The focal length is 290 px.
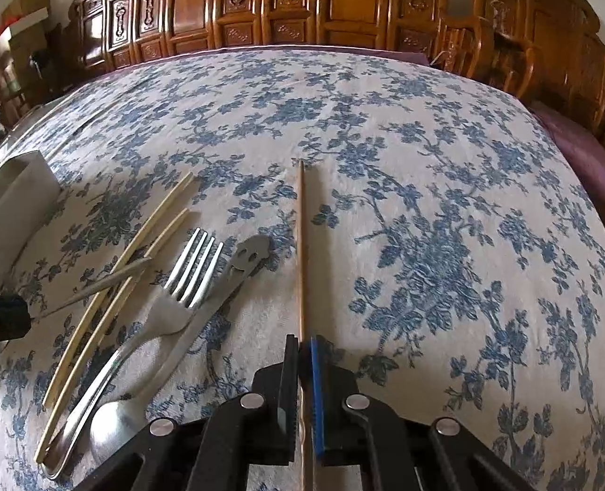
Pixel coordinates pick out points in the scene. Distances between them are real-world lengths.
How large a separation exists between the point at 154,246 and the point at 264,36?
1149 millimetres

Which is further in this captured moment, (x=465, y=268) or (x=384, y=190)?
(x=384, y=190)

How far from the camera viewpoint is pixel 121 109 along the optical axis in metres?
0.335

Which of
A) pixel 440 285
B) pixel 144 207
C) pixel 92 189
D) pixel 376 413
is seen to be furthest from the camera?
pixel 92 189

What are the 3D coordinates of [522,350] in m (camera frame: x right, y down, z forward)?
(0.120, 0.054, 0.116)

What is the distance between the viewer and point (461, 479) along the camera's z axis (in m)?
0.041

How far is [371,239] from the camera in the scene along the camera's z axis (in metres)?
0.164

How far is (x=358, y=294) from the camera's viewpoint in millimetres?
142

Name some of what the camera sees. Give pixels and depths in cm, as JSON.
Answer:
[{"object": "utensil", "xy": [103, 280], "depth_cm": 14.7}, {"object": "blue floral cloth", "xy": [446, 238], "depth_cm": 16.4}, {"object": "brown chopstick", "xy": [300, 249], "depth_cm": 15.7}]

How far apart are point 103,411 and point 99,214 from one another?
15.7cm

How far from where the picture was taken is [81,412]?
9.8 centimetres

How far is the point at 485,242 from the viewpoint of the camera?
16.3cm

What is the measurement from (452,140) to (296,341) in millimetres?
243

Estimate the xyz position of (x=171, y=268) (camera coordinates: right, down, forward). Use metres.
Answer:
(-0.076, 0.012, 0.155)

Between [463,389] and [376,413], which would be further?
[463,389]

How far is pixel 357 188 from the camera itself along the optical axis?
0.192 metres

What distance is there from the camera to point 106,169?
230 mm

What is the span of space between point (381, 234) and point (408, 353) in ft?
0.238
